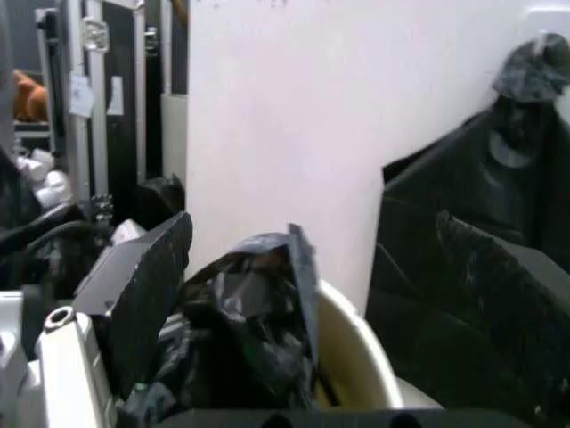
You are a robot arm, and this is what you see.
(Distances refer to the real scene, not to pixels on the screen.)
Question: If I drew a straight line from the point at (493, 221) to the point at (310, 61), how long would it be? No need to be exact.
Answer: about 0.38 m

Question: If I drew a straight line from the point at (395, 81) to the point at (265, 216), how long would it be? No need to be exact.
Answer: about 0.35 m

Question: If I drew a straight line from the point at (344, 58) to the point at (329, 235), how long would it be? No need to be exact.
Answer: about 0.25 m

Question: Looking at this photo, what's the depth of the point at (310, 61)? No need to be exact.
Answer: about 0.57 m

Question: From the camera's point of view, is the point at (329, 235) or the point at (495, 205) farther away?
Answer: the point at (329, 235)

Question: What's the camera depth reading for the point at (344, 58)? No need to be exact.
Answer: about 0.53 m

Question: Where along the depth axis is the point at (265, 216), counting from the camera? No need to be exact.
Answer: about 0.69 m

